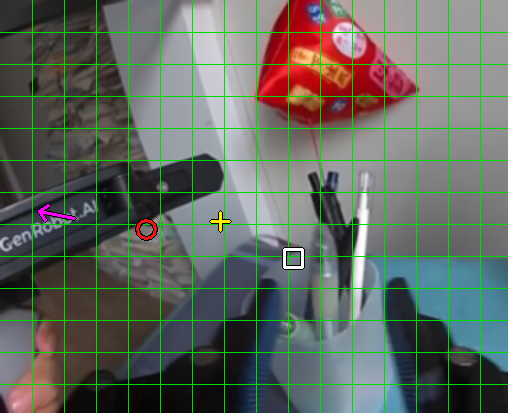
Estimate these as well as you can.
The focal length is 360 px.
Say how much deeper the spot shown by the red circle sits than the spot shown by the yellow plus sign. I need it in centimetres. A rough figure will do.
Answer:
40 cm
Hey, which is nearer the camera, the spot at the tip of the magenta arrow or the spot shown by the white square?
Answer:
the spot at the tip of the magenta arrow
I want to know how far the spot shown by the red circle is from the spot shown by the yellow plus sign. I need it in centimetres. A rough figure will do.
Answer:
49 cm
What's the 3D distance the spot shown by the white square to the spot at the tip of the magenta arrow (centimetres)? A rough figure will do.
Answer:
15 cm
